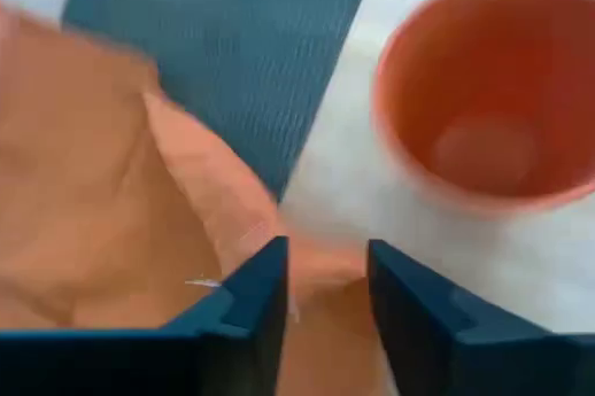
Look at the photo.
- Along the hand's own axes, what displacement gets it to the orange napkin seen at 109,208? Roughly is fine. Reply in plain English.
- The hand-frame displacement from the fingertips to the orange napkin seen at 109,208 is 15 centimetres to the left, 5 centimetres down and 16 centimetres forward.
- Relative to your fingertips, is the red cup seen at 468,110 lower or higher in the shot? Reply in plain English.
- The red cup seen at 468,110 is higher in the shot.
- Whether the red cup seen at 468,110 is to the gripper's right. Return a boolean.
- true
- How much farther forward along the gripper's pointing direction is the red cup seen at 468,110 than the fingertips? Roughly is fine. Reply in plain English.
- The approach-axis offset between the TCP and the red cup seen at 468,110 is 10 centimetres.
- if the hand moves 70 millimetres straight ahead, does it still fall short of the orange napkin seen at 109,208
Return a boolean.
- true
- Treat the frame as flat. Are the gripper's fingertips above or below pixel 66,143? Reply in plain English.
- In the frame, the gripper's fingertips are below pixel 66,143.
